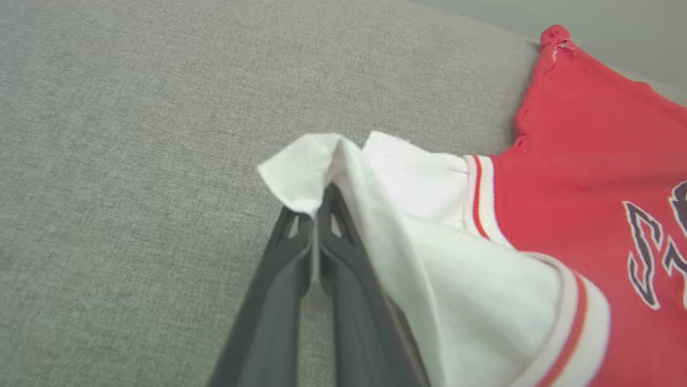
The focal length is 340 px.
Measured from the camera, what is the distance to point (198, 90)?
18.4 centimetres

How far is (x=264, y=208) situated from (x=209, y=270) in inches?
1.45

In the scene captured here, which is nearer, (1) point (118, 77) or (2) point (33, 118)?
(2) point (33, 118)

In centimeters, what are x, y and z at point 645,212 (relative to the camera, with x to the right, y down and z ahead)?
(18.4, 1.1, 22.7)

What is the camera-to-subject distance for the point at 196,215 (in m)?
0.147

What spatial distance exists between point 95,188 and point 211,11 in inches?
6.33

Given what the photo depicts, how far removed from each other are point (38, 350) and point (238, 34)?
0.668ft

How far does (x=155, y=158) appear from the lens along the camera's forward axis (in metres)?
0.155

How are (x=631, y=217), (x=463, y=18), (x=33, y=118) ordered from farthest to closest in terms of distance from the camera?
1. (x=463, y=18)
2. (x=631, y=217)
3. (x=33, y=118)

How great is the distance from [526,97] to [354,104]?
0.139m

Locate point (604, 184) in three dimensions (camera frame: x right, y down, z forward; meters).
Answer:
(0.165, -0.006, 0.233)

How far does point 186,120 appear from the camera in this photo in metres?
0.171

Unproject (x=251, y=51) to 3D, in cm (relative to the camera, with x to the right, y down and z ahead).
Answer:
(-6.0, -9.4, 21.5)

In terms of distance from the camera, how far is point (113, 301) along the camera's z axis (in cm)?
12.1

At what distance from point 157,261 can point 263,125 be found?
89 mm

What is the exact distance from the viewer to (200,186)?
0.505 ft

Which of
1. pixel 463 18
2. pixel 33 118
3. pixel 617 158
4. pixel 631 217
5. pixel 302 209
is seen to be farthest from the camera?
pixel 463 18

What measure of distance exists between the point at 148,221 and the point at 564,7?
0.665 m

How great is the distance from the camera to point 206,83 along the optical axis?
0.189m

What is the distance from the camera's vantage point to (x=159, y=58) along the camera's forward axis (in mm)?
190

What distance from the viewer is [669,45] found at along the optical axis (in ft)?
1.894

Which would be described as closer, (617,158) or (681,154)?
(617,158)
